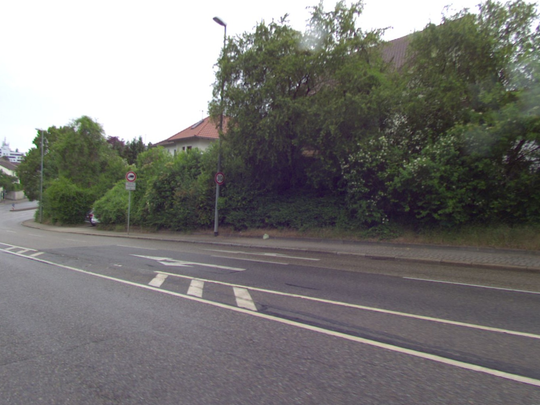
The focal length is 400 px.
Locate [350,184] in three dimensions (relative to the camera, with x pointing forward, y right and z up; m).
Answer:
(14.75, 2.93, 0.63)

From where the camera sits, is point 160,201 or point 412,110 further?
point 160,201

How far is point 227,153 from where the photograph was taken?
17.5m

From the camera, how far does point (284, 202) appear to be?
1854 centimetres

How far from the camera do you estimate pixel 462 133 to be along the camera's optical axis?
41.4 feet

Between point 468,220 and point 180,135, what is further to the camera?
point 180,135

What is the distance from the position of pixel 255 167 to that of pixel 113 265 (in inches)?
360

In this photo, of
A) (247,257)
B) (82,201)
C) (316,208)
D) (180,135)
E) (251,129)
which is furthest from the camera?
(180,135)

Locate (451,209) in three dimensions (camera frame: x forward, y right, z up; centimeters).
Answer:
(1270, 560, -21)

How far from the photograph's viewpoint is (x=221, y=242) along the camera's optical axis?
17.7 meters

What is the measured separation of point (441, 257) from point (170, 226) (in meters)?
14.9

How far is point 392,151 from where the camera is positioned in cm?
1426

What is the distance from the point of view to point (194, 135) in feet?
127

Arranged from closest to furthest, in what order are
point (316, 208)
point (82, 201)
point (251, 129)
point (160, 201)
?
point (251, 129)
point (316, 208)
point (160, 201)
point (82, 201)

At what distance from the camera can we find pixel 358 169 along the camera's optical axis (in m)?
14.6

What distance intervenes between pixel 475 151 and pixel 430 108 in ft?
6.85

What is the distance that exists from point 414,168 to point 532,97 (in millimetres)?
3580

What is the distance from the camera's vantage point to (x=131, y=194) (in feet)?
81.0

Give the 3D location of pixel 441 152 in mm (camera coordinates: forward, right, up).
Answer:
(12662, 5293, 1508)

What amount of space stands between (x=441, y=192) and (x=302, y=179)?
25.2 feet

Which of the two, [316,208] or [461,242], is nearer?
[461,242]

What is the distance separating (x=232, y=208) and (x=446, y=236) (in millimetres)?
9672

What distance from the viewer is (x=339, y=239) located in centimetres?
1549
